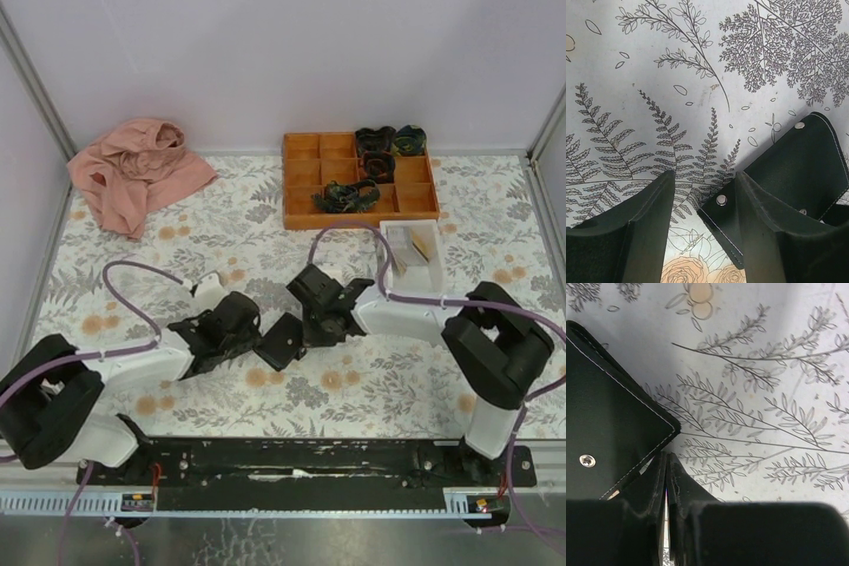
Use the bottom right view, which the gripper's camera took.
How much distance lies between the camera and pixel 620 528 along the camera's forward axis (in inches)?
1.24

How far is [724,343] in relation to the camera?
0.392 feet

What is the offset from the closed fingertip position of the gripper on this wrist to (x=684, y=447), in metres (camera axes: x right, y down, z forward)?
(0.011, -0.007, -0.001)

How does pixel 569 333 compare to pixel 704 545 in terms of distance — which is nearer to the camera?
pixel 704 545

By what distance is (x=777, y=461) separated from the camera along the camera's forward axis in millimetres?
147

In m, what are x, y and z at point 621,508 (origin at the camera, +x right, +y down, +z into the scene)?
(-0.012, 0.011, 0.033)

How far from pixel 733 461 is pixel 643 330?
0.278ft

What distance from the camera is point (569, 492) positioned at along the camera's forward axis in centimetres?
14.3

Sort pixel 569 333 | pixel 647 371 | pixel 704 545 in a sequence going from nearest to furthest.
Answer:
pixel 704 545 → pixel 569 333 → pixel 647 371

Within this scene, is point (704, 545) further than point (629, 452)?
No

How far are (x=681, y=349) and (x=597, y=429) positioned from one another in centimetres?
5.9

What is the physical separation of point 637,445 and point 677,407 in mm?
29

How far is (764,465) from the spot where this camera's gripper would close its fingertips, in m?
0.055

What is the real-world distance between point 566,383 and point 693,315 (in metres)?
0.067

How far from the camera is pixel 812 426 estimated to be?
13.6 centimetres

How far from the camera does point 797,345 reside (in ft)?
0.389

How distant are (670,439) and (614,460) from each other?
3.4 centimetres

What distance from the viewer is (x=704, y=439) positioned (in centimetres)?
14.3

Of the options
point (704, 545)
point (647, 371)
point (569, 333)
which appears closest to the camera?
point (704, 545)

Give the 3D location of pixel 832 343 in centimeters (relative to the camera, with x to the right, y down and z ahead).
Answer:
(5.2, -3.4, 11.8)

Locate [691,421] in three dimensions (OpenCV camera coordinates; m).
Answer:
(-0.009, -0.002, 0.138)

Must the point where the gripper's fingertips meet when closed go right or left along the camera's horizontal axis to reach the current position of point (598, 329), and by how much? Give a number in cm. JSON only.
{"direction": "left", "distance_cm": 2.9}

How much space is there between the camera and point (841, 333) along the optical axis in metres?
0.116

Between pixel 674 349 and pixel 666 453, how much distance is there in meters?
0.059

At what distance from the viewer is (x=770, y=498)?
0.522ft

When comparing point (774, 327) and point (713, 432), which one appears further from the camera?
point (713, 432)
